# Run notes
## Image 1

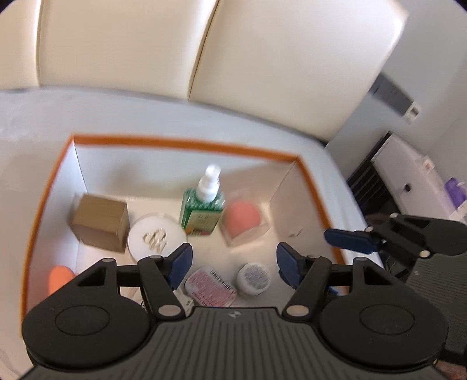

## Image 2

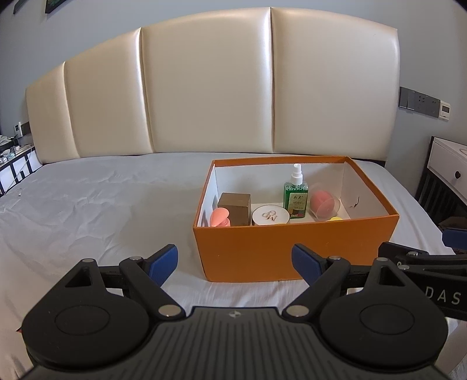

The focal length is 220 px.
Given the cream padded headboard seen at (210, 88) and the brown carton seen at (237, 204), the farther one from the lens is the cream padded headboard.
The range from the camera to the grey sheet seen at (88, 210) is 500 millimetres.
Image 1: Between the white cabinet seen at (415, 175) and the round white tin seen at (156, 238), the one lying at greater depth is the white cabinet.
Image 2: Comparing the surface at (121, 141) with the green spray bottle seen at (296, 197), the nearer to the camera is the green spray bottle seen at (296, 197).
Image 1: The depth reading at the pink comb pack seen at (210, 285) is 231 millimetres.
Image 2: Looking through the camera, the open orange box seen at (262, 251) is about 275 millimetres away.
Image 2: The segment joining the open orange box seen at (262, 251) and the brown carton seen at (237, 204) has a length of 133 millimetres.
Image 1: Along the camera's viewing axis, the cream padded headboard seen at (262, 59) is 415 millimetres out.
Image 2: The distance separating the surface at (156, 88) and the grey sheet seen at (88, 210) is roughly 467 millimetres.
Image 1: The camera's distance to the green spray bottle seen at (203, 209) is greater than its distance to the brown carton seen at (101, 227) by 43 millimetres.
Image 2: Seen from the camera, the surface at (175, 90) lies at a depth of 665 millimetres.
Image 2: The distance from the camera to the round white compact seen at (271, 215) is 405 millimetres.
